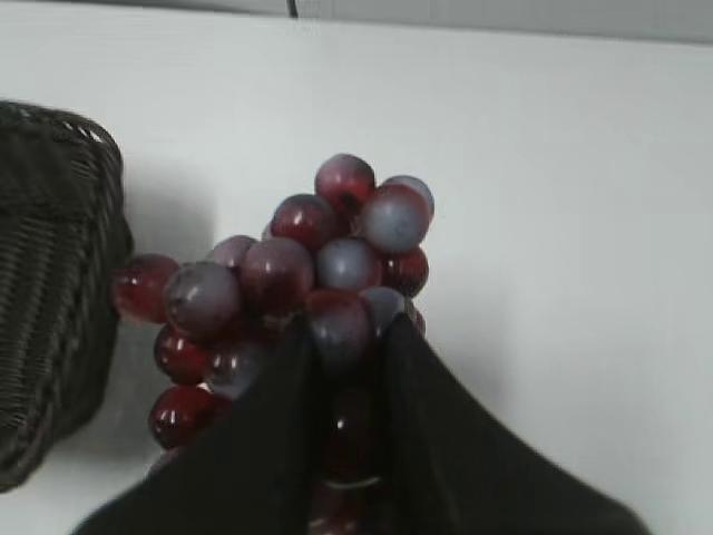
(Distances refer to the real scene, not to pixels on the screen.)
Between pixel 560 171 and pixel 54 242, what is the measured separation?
14.08 inches

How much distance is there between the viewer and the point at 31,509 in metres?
0.349

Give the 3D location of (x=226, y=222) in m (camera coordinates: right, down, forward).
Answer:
(-0.095, -0.018, 0.393)

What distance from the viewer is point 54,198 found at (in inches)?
14.71

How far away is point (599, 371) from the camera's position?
13.61 inches

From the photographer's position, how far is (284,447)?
0.073m

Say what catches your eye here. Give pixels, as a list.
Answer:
- grape (302, 269)

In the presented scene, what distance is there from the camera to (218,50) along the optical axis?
1.430ft

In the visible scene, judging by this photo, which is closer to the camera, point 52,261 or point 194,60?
point 52,261

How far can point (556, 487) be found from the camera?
0.062 metres

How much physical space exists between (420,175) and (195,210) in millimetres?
165

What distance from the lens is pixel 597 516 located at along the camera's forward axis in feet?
0.183

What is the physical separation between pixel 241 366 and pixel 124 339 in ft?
0.961

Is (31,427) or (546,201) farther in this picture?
(546,201)

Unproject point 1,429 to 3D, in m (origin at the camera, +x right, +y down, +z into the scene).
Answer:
(-0.226, 0.115, 0.348)

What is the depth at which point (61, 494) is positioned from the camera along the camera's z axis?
1.148 ft

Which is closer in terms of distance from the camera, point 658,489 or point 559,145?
point 658,489

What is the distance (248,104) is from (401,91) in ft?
0.384
